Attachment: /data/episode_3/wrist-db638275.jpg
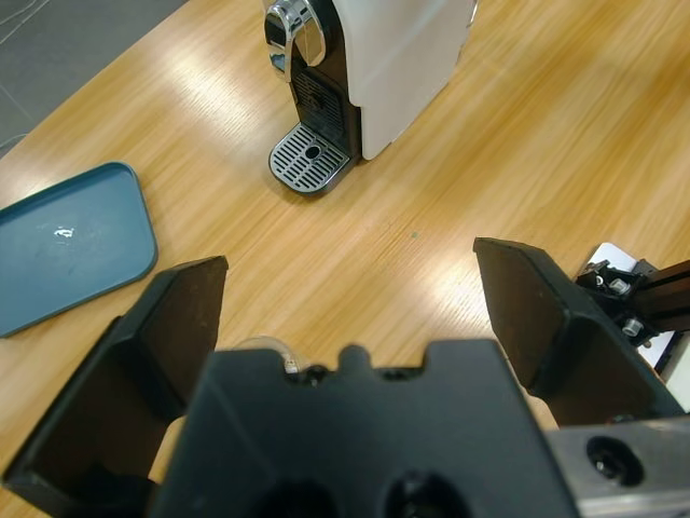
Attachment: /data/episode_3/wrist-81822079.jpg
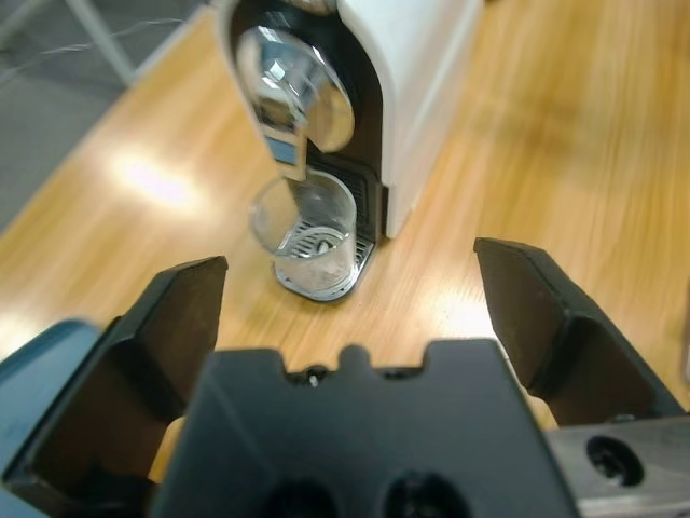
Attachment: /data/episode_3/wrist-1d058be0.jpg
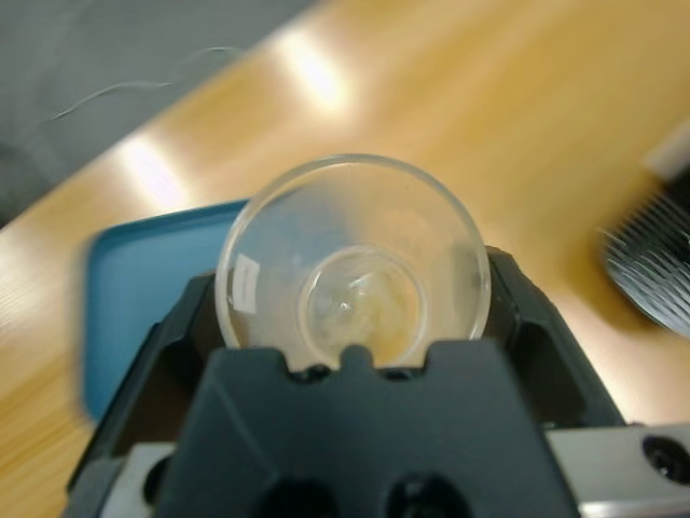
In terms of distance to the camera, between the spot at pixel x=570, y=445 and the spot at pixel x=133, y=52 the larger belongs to the spot at pixel x=133, y=52.
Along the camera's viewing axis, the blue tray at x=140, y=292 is 0.262 meters out.
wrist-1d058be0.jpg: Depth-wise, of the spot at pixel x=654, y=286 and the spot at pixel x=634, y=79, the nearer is the spot at pixel x=654, y=286.
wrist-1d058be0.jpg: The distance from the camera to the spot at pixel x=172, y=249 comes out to 0.268 meters.
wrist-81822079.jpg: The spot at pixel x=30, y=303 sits 0.328 meters from the camera.
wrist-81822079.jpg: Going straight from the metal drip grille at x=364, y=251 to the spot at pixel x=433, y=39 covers 0.163 meters.
